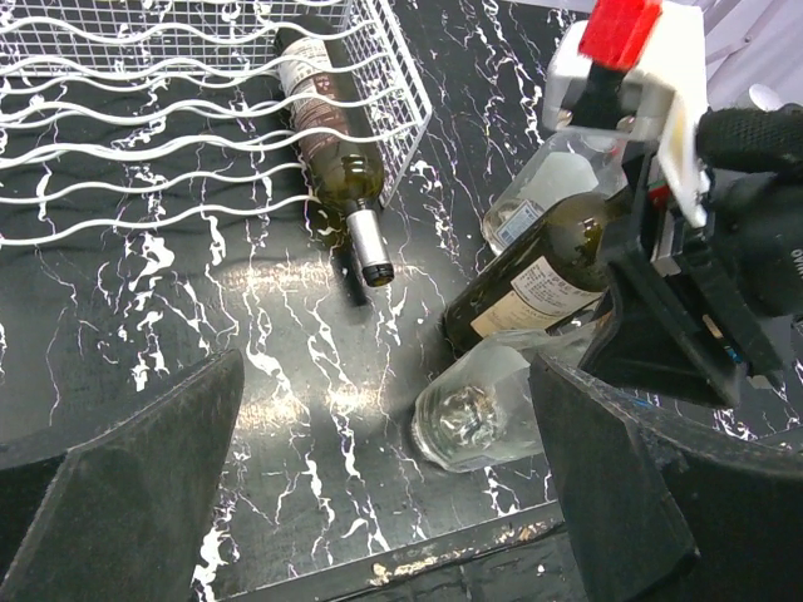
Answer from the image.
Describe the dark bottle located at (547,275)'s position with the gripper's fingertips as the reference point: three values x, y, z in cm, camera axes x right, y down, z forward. 11.3, -3.9, 20.1
